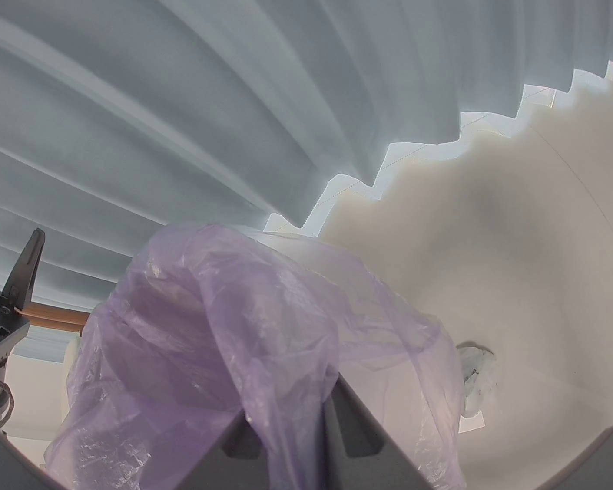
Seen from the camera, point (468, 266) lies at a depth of 0.374 m.
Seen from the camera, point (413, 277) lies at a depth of 0.430 m.
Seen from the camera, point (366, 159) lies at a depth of 0.462 m.
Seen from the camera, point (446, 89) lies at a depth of 0.324 m.
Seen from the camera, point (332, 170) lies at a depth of 0.571 m.
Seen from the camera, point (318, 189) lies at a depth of 0.583 m.
